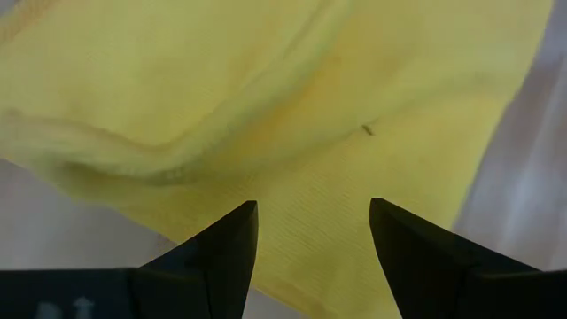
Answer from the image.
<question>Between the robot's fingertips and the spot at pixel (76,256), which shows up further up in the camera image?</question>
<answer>The robot's fingertips.</answer>
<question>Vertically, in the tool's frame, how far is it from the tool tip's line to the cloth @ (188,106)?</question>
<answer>0.036 meters up.</answer>
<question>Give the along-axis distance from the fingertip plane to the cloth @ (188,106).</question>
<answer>0.025 meters.</answer>
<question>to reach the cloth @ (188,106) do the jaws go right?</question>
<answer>No.</answer>
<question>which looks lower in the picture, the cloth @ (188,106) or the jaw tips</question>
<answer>The jaw tips.</answer>
